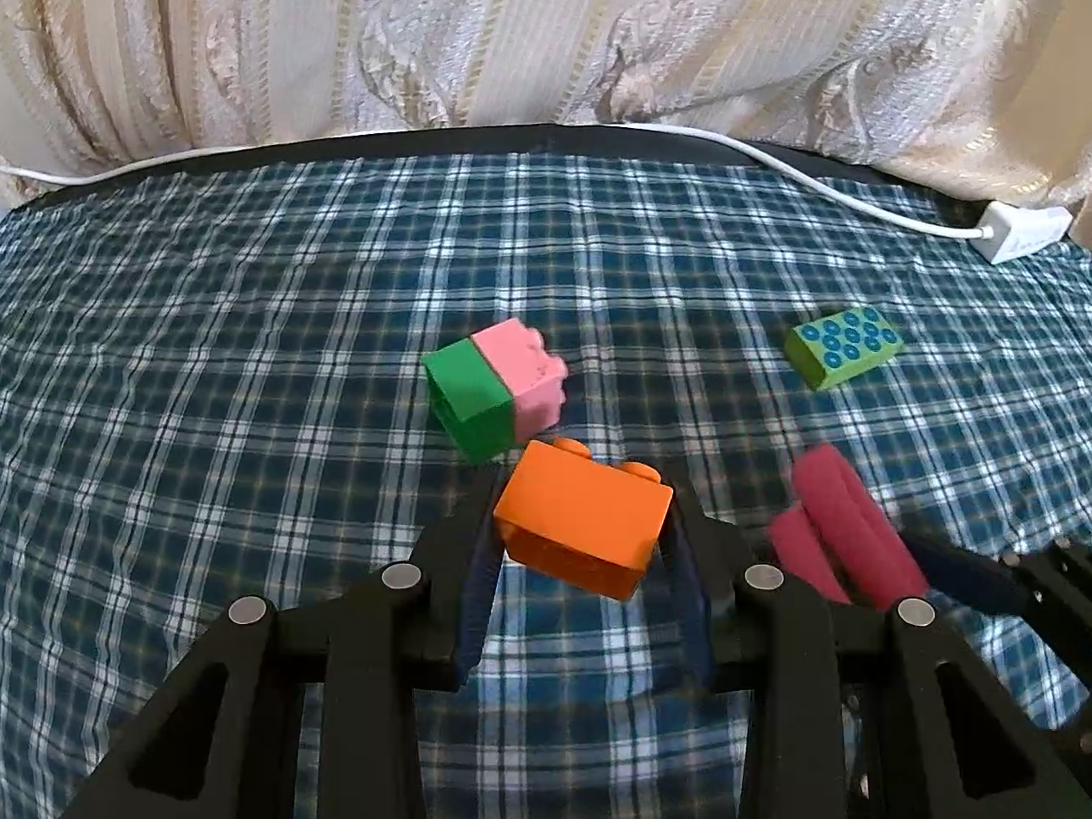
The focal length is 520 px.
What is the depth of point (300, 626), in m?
0.07
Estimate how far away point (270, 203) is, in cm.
28.5
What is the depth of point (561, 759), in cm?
11.6
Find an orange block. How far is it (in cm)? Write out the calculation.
Position in the image: (584, 521)
Edges: (506, 487), (656, 542)
Size in pixels = √((656 − 506)² + (542 − 487)²) = 160 px
Real size ≈ 3.1 cm
Distance = focal length × real size / size in pixels = 520 × 3.1 / 160 = 10.1 cm
